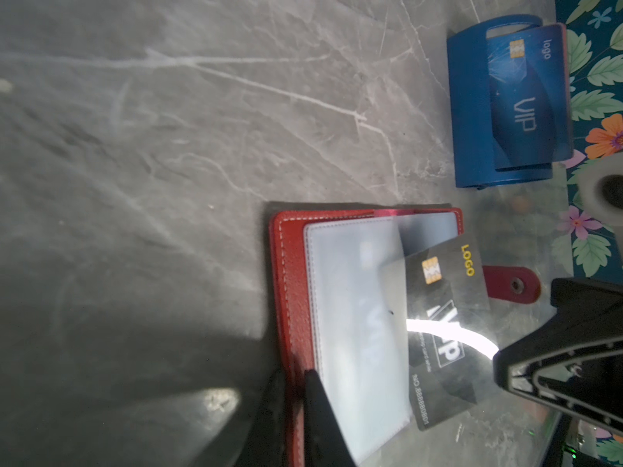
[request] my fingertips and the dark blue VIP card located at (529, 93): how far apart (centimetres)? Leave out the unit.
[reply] 23.3
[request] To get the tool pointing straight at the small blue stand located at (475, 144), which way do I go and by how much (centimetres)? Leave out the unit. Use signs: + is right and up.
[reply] 13.4, 5.8
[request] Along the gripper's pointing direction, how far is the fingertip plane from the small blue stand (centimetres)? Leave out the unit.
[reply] 13.5
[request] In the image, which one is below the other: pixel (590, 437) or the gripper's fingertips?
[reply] pixel (590, 437)
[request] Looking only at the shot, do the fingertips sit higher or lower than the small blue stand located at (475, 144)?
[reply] lower
